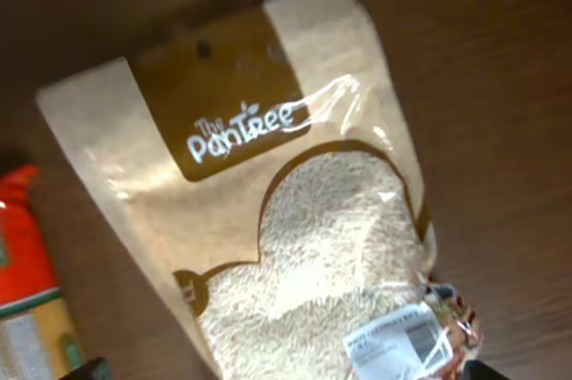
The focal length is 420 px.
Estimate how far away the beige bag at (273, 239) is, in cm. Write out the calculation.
True size ≈ 14.8 cm
Edges: (154, 287), (421, 181)
Size in pixels = √((421 - 154)² + (287 - 181)²) = 287 px
Depth = focal length · true size / size in pixels = 420 · 14.8 / 287 = 21.7 cm
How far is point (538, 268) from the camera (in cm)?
24.8
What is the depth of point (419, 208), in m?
0.21
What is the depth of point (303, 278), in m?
0.20
